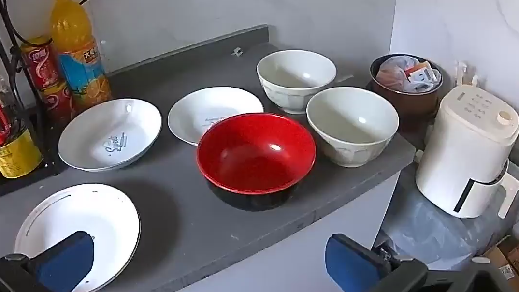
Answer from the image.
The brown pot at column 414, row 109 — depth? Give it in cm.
89.7 centimeters
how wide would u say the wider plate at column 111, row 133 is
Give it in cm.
20.2 centimeters
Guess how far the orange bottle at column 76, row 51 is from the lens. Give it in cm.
63.7 centimeters
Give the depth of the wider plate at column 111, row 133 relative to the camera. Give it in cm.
68.9 centimeters
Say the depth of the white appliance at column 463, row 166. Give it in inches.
24.9 inches
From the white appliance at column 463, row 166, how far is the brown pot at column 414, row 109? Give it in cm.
30.5 centimeters
